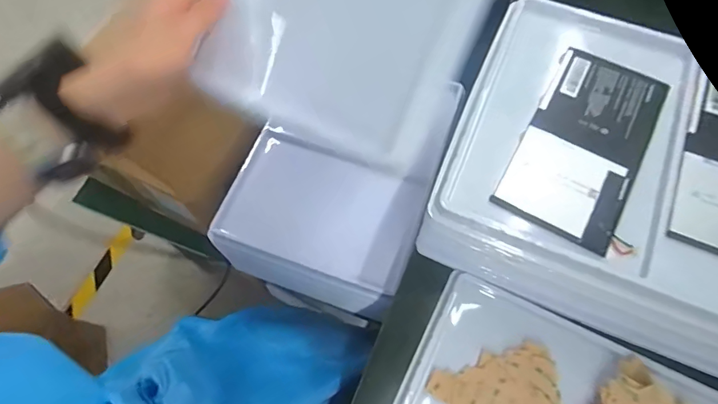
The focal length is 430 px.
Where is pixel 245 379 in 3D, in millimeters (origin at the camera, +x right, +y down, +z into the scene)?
(-124, 193, 469)

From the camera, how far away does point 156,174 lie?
50.9cm

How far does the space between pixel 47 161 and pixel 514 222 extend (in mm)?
352

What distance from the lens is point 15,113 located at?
304 millimetres

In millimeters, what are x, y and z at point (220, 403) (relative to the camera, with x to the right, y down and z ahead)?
(-135, 195, 418)

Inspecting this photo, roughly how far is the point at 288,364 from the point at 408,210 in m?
0.233

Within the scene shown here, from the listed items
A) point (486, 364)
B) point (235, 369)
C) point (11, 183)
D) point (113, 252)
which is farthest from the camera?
point (113, 252)

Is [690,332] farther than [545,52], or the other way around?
[545,52]

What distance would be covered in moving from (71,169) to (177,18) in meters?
0.147

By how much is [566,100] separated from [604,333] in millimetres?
216

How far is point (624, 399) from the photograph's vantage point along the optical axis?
358mm

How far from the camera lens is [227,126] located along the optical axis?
1.742 ft

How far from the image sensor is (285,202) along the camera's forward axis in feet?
2.461

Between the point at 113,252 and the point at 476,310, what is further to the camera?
the point at 113,252

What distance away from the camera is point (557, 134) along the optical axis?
14.17 inches

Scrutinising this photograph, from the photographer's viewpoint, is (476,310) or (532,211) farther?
(476,310)

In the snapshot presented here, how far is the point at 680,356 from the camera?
1.234 ft

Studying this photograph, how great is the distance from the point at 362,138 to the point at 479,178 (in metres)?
0.247

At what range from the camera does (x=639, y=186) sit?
0.341m

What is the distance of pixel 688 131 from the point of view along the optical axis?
14.18 inches

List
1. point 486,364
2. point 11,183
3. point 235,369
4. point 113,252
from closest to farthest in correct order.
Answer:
point 11,183, point 486,364, point 235,369, point 113,252

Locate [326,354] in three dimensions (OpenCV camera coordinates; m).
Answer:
(-0.041, 0.191, 0.539)

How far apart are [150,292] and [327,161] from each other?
2.385 feet
